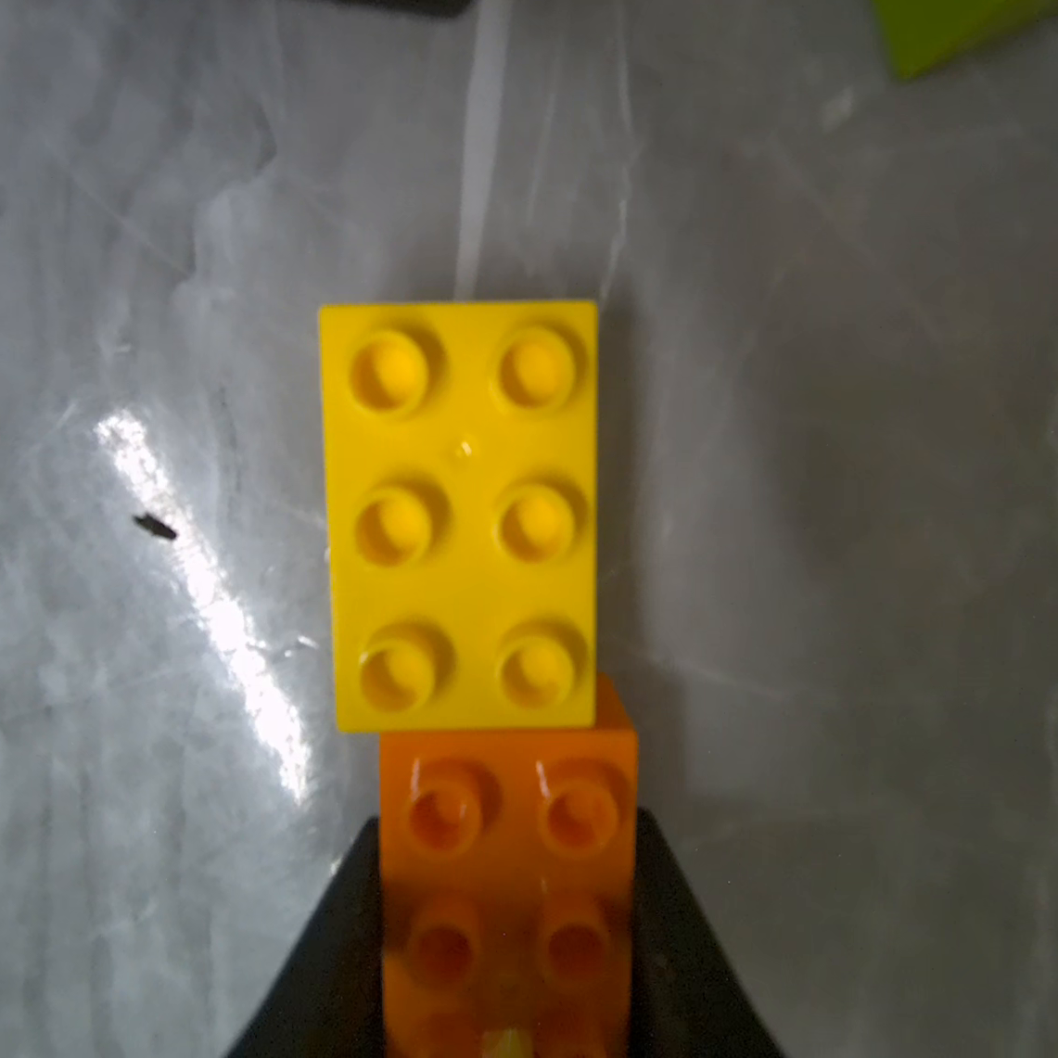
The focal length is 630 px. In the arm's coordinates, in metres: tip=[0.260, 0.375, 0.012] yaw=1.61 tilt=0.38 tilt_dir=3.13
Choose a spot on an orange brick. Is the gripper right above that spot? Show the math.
Orange brick: at (510, 871)
Going straight down, the gripper lands at: (484, 855)
Offset right in the picture: about 0.002 m
Offset up in the picture: about 0.010 m (measured in the arm's xy plane; from this camera angle, the point appears below the landing spot)
Picture right, in the arm's axes = (cos(yaw), sin(yaw)) = (cos(1.61), sin(1.61)) = (-0.039, 0.999)
Picture up, in the arm's axes = (-sin(yaw), cos(yaw)) = (-0.999, -0.039)
Move = offset right * picture right + offset up * picture up = 0.002 * (-0.039, 0.999) + 0.010 * (-0.999, -0.039) = (-0.010, 0.002) m
Target = tip + move = (0.260, 0.375) + (-0.010, 0.002) = (0.250, 0.377) m
Distance to move = sqrt((-0.010)^2 + 0.002^2) = 0.010 m
Lined up (within 0.02 m)? 0.010 < 0.02, so yes
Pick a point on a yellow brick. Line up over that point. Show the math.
Yellow brick: at (462, 513)
Going straight down, the gripper lands at: (484, 855)
Offset right in the picture: about -0.003 m
Offset up in the picture: about 0.050 m
Picture right, in the arm's axes = (cos(yaw), sin(yaw)) = (cos(1.61), sin(1.61)) = (-0.039, 0.999)
Picture up, in the arm's axes = (-sin(yaw), cos(yaw)) = (-0.999, -0.039)
Move = offset right * picture right + offset up * picture up = -0.003 * (-0.039, 0.999) + 0.050 * (-0.999, -0.039) = (-0.050, -0.005) m
Target = tip + move = (0.260, 0.375) + (-0.050, -0.005) = (0.210, 0.370) m
Distance to move = sqrt((-0.050)^2 + (-0.005)^2) = 0.050 m
Lined up already (within 0.02 m)? 0.050 >= 0.02, so no
